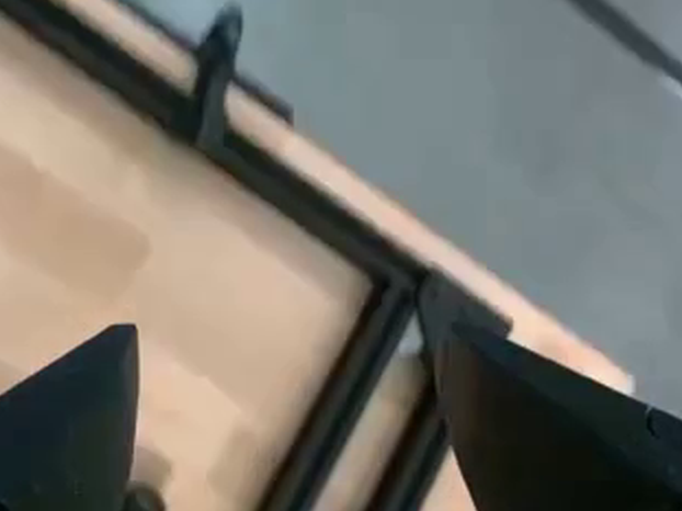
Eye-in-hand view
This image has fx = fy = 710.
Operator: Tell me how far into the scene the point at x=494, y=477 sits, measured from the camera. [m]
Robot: 0.093 m
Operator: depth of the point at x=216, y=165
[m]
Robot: 0.381 m
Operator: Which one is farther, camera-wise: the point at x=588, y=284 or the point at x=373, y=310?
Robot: the point at x=588, y=284
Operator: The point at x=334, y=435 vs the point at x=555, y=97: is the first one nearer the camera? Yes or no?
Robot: yes
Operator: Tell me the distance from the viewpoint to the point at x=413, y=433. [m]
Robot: 0.402 m
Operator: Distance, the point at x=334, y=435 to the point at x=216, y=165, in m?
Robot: 0.155 m
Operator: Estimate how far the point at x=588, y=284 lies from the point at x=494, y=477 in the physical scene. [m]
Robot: 1.597 m
